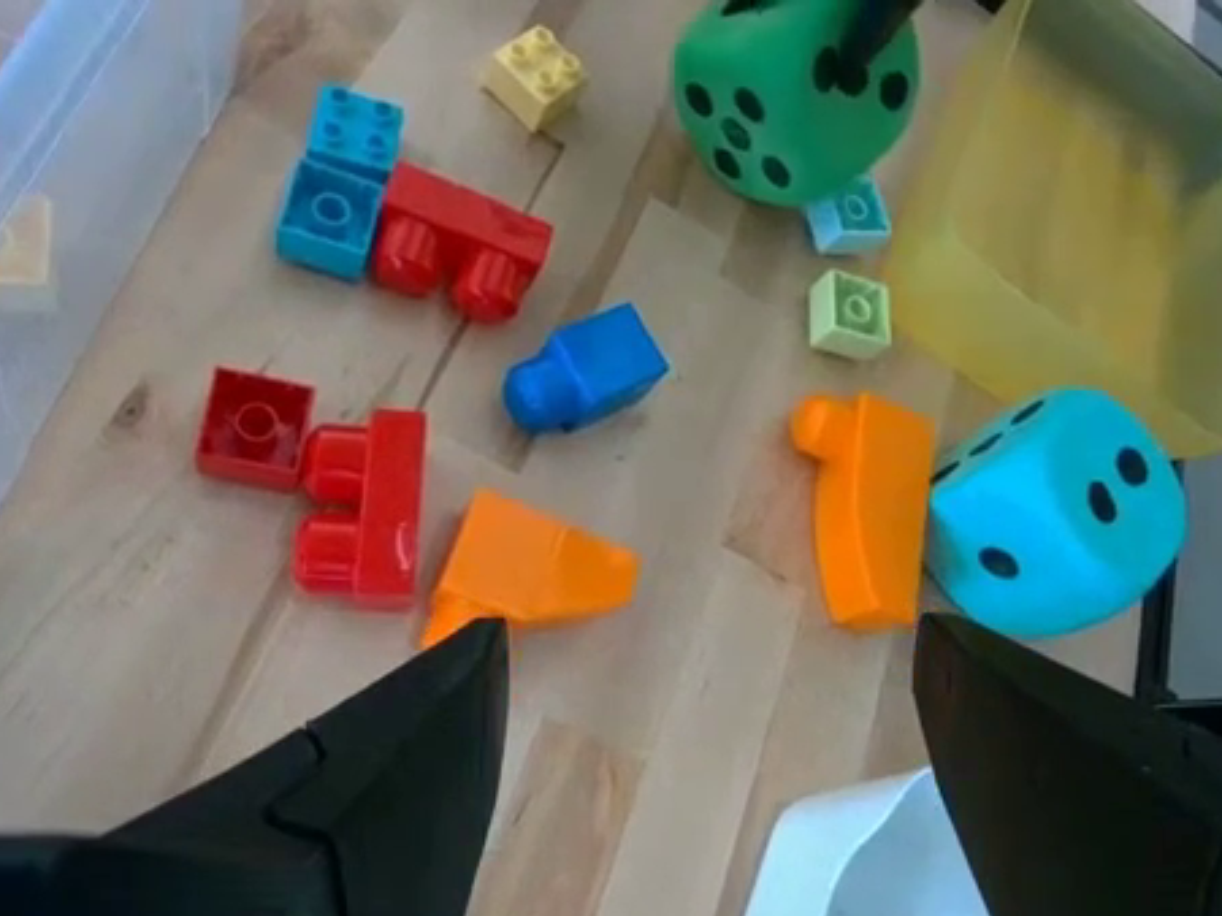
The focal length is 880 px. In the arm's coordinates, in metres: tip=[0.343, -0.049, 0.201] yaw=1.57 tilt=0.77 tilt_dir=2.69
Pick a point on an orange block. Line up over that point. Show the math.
Orange block: pixel (524, 567)
Spot straight below the gripper: (426, 743)
Gap right in the picture ≈ 0.023 m
Gap up in the picture ≈ 0.056 m
Picture right, in the arm's axes = (cos(yaw), sin(yaw)) = (cos(1.57), sin(1.57)) = (0.001, 1.000)
Picture up, in the arm's axes = (-sin(yaw), cos(yaw)) = (-1.000, 0.001)
Move = gap right × picture right + gap up × picture up = 0.023 × (0.001, 1.000) + 0.056 × (-1.000, 0.001) = (-0.056, 0.023) m
Goal = tip + move = (0.343, -0.049) + (-0.056, 0.023) = (0.287, -0.026) m
Length of the move = √((-0.056)² + 0.023²) = 0.061 m
Lined up before moving (within 0.02 m)? 0.061 ≥ 0.02, so no
